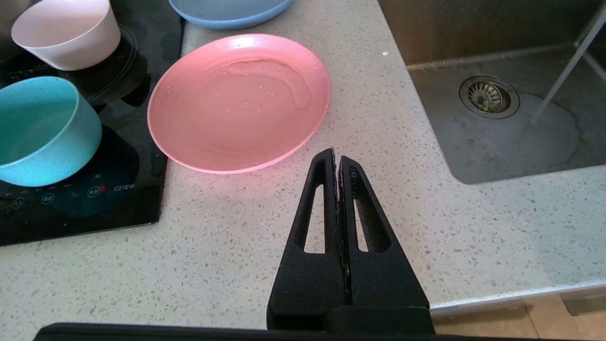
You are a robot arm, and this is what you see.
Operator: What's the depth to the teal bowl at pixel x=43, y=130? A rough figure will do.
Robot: approx. 0.36 m
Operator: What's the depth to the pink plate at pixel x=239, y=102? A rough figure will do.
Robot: approx. 0.37 m
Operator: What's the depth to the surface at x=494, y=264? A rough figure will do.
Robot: approx. 0.25 m
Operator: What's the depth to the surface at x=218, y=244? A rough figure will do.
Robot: approx. 0.28 m
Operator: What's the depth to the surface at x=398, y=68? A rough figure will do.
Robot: approx. 0.37 m
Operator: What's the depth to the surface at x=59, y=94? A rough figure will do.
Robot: approx. 0.35 m
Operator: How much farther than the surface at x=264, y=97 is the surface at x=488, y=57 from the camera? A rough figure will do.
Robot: approx. 0.29 m
